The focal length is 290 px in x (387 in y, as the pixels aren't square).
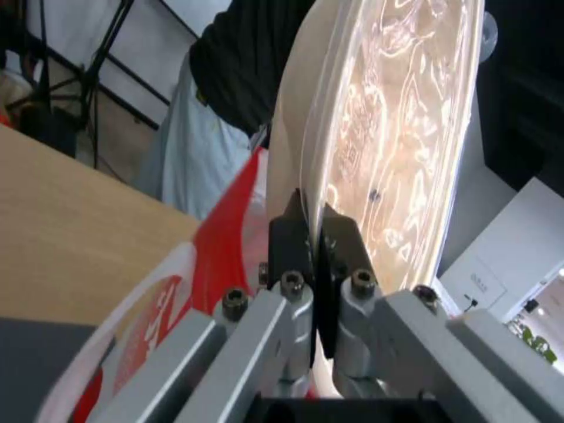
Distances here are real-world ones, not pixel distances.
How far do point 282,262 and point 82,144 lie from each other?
6.788 ft

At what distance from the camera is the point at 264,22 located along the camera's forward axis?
85.8 cm

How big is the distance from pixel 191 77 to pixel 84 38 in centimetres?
188.7

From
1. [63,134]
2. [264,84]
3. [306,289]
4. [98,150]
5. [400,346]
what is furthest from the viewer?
[98,150]

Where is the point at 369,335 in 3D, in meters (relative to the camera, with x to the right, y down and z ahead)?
(0.028, 0.029, 0.091)

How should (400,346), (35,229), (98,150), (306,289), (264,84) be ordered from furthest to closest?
(98,150) > (264,84) > (35,229) > (306,289) > (400,346)

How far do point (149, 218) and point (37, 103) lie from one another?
148.0cm

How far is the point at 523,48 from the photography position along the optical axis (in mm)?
3631

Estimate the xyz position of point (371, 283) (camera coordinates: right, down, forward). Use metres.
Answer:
(0.030, 0.017, 0.094)

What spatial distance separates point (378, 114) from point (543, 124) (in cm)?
523.4

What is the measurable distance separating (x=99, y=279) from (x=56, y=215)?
0.093 m

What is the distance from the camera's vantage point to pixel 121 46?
2.288 m

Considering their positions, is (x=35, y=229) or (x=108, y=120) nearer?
(x=35, y=229)

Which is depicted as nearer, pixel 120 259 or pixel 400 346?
pixel 400 346

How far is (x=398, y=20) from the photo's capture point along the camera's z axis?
0.176 meters

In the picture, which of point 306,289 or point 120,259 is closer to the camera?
point 306,289

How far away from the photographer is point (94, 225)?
439 mm

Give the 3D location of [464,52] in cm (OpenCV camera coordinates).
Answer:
(12.0, -7.9, 18.5)

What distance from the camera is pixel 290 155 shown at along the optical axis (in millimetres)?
148

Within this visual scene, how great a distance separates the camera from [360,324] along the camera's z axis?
9.1 cm

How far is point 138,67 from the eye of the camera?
2411 mm

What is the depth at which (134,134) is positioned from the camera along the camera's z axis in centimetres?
239.9

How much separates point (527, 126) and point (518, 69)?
0.731 metres
